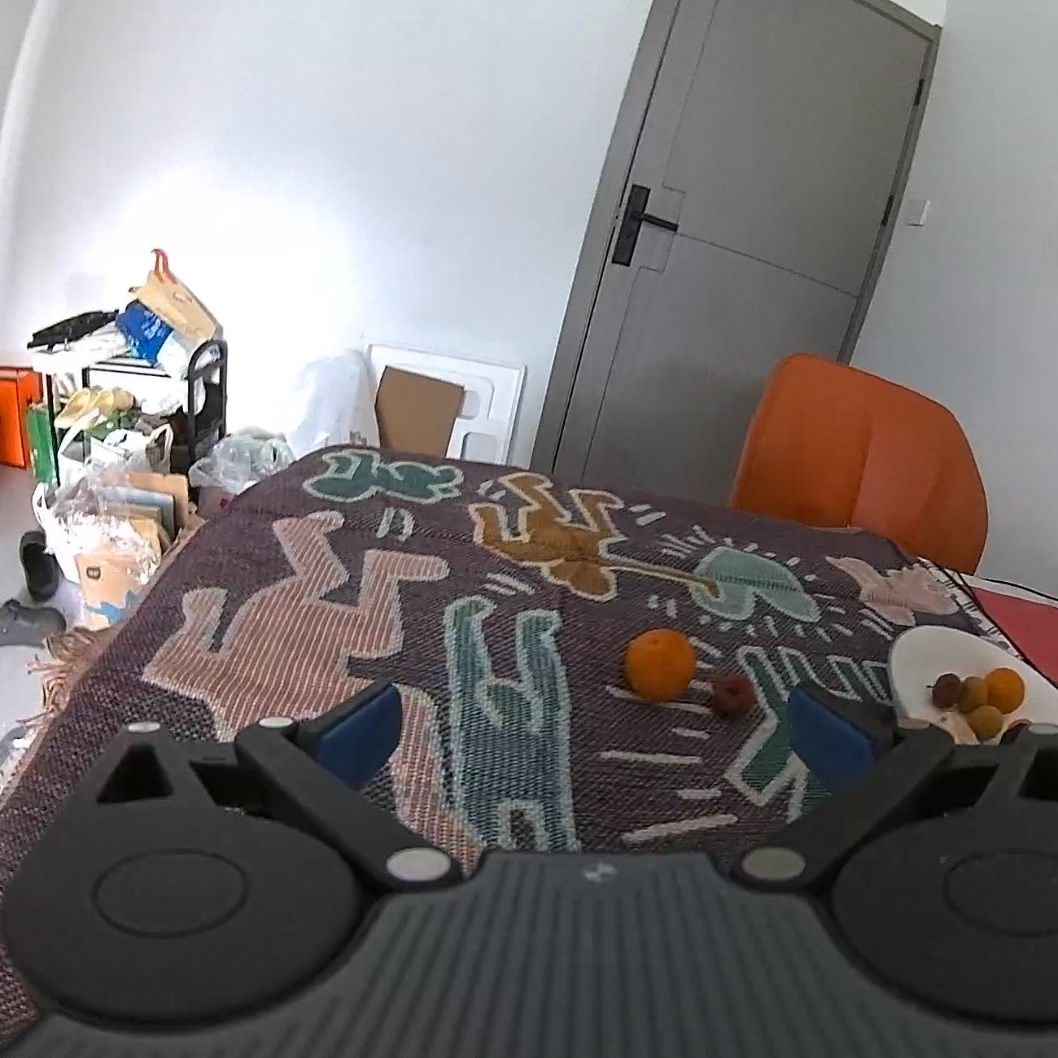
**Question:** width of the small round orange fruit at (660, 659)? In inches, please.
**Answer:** 1.6

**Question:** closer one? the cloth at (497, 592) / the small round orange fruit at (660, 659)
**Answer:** small round orange fruit

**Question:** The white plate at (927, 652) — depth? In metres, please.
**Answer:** 0.405

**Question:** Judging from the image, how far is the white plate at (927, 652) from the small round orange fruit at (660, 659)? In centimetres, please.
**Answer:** 22.8

